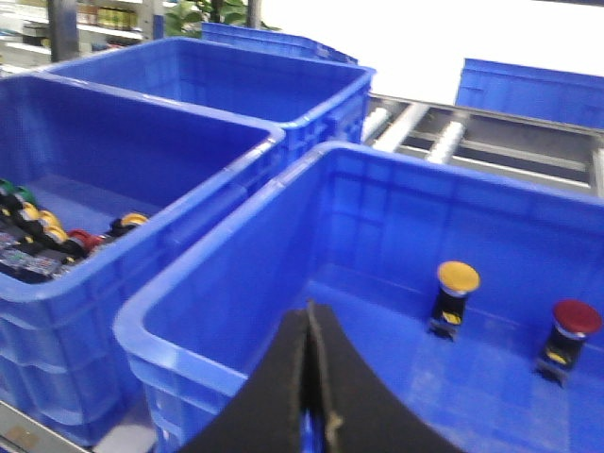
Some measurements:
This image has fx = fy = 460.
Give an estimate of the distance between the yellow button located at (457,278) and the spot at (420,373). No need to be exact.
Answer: Somewhere around 10 centimeters.
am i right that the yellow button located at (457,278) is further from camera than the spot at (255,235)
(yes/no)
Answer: Yes.
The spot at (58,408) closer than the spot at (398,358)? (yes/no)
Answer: Yes.
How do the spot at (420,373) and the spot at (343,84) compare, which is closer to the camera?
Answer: Pretty sure it's the spot at (420,373).
